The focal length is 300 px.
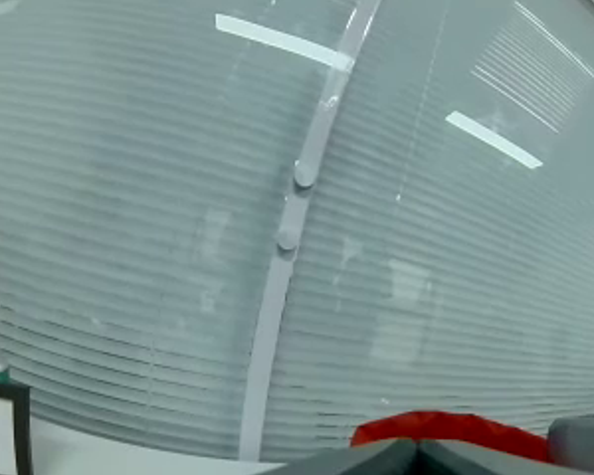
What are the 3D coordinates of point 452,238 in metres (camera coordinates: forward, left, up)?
(0.472, -0.266, 0.005)

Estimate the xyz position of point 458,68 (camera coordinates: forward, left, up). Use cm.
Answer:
(52.0, -29.6, 36.2)

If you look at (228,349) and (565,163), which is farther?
(565,163)

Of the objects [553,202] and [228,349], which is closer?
[228,349]

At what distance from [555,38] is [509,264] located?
73.2 cm

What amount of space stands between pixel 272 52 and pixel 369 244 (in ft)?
1.16

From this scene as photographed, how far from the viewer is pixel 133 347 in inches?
16.40

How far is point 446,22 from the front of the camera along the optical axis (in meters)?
0.53

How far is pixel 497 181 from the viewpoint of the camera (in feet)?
1.63

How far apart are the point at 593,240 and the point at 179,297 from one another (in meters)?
0.92

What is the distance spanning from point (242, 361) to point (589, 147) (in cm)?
96.7

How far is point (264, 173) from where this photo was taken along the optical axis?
0.46m

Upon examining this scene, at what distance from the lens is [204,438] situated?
405 millimetres

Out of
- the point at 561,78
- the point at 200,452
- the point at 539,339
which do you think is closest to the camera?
the point at 200,452

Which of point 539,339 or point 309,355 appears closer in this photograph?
point 309,355

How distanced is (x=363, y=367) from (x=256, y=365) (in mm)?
163

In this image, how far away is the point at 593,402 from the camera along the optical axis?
1.513 ft

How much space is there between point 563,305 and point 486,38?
0.66 m

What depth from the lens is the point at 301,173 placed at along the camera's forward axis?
1.460 ft

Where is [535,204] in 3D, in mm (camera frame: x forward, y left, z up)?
(504, -495, 92)

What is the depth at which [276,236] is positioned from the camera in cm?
43.6

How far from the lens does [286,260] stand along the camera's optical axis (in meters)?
0.43

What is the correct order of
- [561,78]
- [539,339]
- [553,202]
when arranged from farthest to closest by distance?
[561,78] > [553,202] > [539,339]
